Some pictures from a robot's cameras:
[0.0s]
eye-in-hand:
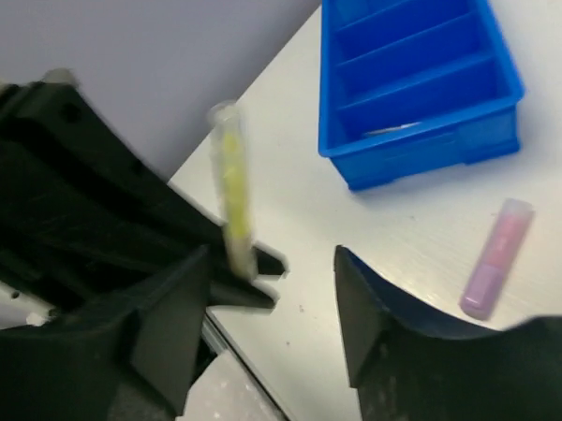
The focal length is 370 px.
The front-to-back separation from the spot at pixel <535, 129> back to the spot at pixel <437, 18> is 12.5 cm.
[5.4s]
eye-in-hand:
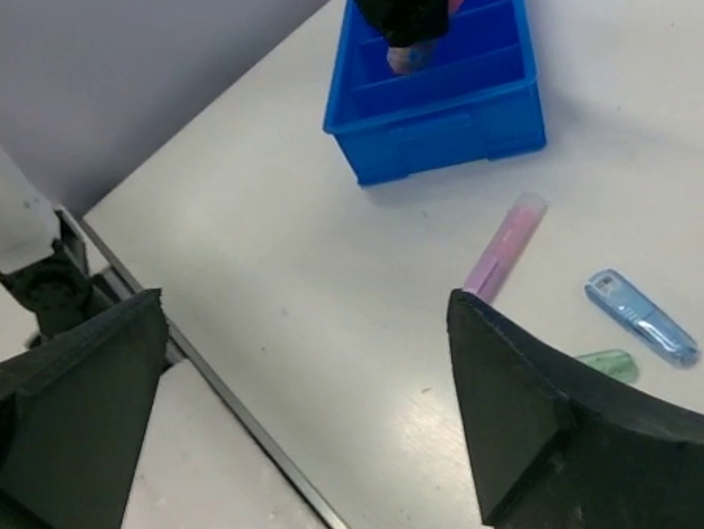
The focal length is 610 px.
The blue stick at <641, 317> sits 42.6 cm from the camera.
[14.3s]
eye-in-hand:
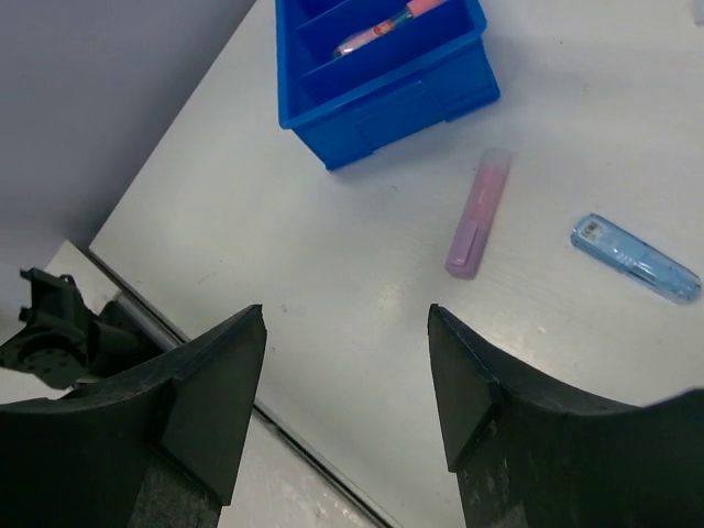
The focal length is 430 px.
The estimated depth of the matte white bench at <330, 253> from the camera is 42.5 cm.
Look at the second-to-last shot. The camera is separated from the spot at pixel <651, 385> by 41.0 cm.
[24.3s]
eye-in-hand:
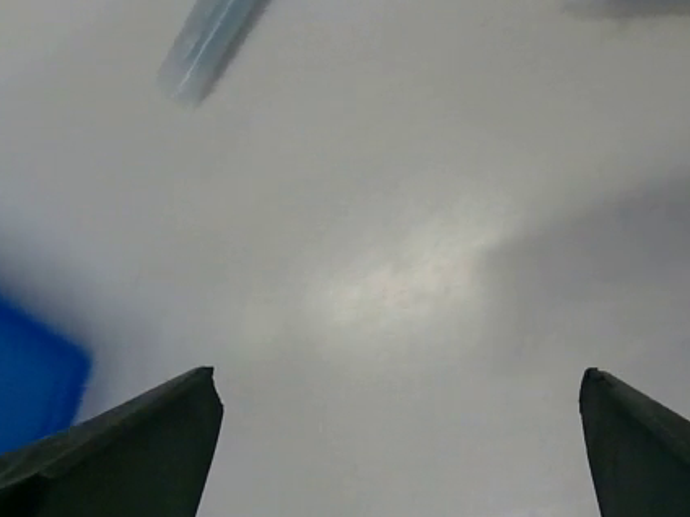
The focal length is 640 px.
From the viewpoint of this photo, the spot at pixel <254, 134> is 33.2 cm away.
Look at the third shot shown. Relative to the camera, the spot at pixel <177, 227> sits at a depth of 55.7 cm.
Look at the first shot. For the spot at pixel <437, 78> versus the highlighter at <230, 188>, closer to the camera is the highlighter at <230, 188>.
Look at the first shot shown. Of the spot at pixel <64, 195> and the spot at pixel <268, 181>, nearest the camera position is the spot at pixel <64, 195>.
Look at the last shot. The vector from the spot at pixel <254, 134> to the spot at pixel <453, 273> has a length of 12.3 cm.
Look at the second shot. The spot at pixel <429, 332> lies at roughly 49.6 cm from the camera.
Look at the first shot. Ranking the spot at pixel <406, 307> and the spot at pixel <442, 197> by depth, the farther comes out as the spot at pixel <442, 197>.
